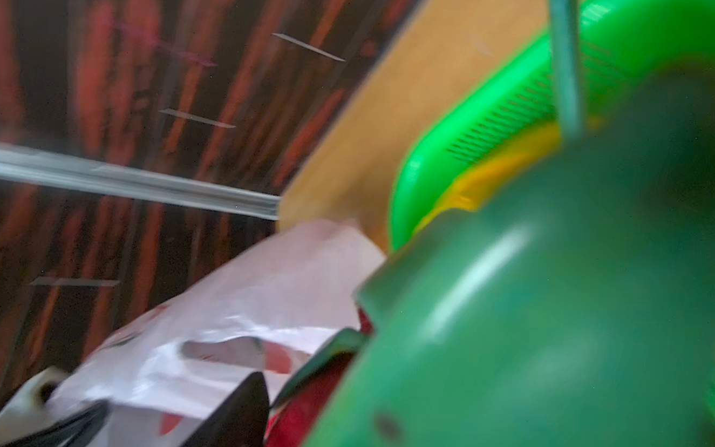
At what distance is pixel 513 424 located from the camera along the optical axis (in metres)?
0.072

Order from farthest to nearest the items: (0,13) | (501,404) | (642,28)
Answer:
(0,13) → (642,28) → (501,404)

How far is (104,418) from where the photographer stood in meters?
0.299

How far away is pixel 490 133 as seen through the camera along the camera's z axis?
262 mm

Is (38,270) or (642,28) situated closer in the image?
(642,28)

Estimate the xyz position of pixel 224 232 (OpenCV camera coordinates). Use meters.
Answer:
(-0.294, 0.014, 0.908)

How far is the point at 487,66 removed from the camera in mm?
362

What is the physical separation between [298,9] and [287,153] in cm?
33.6

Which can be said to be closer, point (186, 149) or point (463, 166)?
point (463, 166)

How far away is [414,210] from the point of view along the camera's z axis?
1.040ft

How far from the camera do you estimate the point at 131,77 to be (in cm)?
60.9

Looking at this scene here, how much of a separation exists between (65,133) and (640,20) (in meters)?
0.856

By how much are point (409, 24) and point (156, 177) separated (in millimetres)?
623

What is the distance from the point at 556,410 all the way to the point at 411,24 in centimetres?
53.5

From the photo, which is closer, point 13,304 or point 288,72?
point 288,72

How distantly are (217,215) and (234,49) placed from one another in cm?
43.7

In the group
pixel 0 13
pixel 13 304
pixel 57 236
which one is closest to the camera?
pixel 0 13

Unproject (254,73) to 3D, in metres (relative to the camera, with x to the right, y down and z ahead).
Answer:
(-0.163, -0.233, 0.611)

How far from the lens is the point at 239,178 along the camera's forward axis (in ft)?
2.891

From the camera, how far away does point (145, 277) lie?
79.7 centimetres

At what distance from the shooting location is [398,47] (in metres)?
0.527

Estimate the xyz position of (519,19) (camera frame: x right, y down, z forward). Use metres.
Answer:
(0.166, -0.195, 0.329)

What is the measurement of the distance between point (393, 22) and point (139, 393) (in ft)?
1.692
